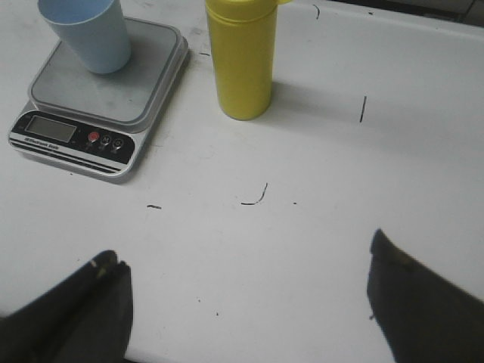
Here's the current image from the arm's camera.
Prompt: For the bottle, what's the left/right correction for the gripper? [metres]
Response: 0.004 m to the left

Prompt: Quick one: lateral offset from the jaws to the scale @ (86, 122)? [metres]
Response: 0.176 m to the left

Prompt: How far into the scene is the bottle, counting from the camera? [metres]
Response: 0.306 m

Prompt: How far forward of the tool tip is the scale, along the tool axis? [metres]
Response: 0.310 m

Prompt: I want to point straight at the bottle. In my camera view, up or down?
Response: up

